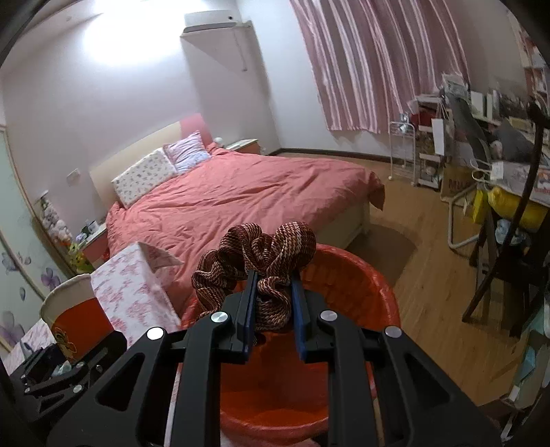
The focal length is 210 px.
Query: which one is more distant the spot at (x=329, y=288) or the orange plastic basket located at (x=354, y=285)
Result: the spot at (x=329, y=288)
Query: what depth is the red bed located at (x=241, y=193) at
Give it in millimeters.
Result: about 1185 mm
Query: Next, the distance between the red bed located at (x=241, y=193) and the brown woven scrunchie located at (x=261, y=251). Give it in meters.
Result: about 1.096 m
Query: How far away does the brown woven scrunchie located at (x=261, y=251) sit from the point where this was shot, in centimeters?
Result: about 12.2 cm
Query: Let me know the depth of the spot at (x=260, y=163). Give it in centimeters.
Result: about 153.5 cm
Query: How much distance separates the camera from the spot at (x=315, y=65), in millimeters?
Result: about 1889 mm
